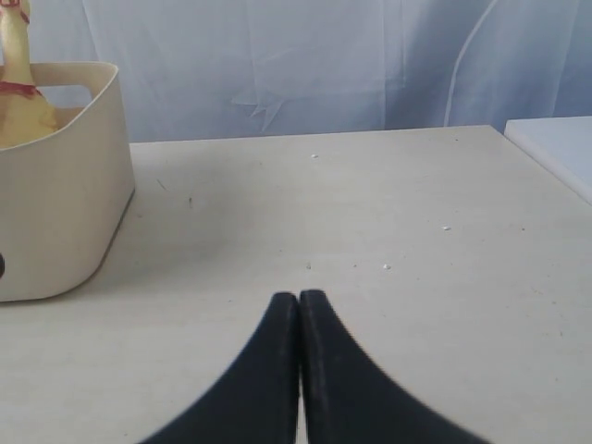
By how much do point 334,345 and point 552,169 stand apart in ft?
1.952

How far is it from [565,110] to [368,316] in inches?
27.16

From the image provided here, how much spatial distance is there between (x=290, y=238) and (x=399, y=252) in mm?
110

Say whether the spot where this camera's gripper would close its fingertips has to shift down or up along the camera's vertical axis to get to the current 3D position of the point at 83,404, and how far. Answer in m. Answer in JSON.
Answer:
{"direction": "down", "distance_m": 0.104}

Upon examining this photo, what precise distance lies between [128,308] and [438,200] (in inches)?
13.83

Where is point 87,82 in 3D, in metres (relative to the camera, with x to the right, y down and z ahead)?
(-0.239, -0.138, 0.530)

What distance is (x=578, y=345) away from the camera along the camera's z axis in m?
0.350

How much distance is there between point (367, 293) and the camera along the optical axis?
0.401 m

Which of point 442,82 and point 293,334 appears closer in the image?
point 293,334

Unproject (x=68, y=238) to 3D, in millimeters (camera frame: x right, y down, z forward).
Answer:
(-186, 29, 378)

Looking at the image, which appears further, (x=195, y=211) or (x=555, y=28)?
(x=555, y=28)

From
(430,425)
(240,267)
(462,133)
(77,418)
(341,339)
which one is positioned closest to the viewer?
(430,425)

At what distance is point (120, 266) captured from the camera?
436mm

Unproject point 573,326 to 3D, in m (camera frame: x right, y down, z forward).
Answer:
(0.223, 0.099, 0.367)

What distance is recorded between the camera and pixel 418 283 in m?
0.411

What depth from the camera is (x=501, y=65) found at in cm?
79.1

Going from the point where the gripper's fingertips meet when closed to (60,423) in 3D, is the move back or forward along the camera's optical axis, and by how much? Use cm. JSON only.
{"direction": "forward", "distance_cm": 18.1}

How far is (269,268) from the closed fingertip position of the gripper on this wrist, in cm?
31.2

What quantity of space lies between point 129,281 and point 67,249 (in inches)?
2.46

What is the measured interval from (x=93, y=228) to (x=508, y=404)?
0.357 metres

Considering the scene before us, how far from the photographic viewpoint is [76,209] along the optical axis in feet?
1.244

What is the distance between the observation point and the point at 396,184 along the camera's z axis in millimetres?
562

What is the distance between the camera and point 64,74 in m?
0.530

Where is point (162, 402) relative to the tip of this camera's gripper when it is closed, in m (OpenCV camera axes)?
(-0.092, 0.102, 0.192)

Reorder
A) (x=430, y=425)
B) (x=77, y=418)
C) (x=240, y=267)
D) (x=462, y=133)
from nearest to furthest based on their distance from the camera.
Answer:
(x=430, y=425) < (x=77, y=418) < (x=240, y=267) < (x=462, y=133)

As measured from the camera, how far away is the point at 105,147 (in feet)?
1.414
